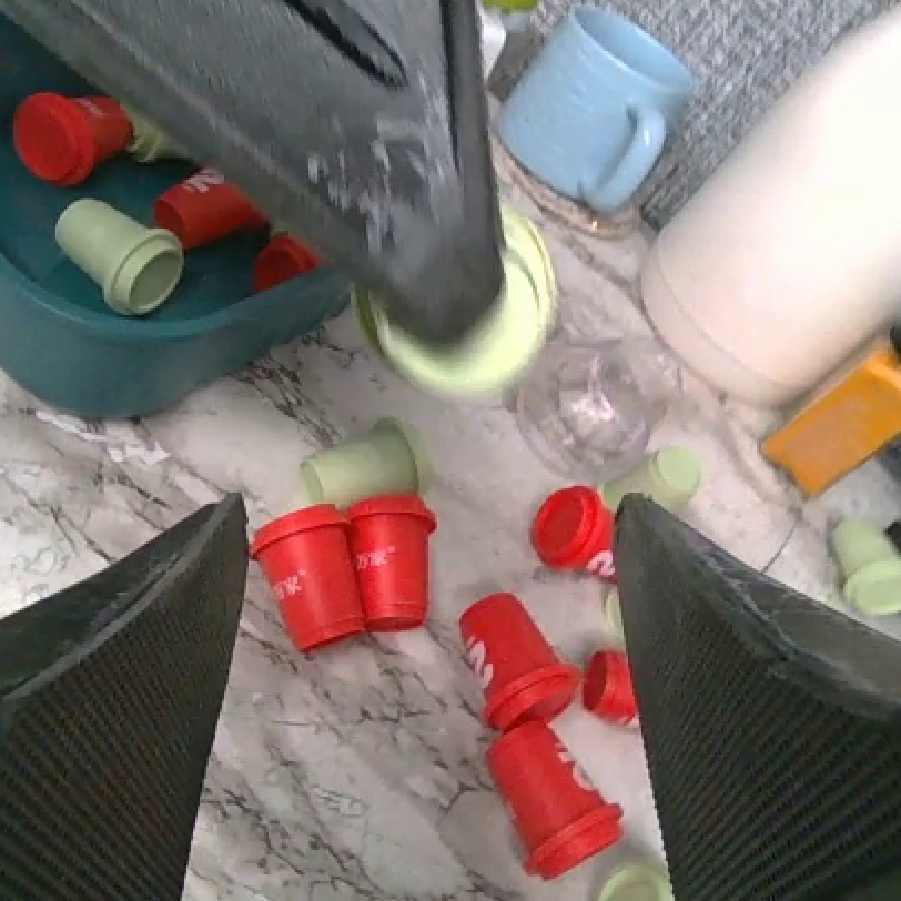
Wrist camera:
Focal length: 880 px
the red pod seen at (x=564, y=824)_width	2.8 cm
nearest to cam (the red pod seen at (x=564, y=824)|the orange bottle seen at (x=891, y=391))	the red pod
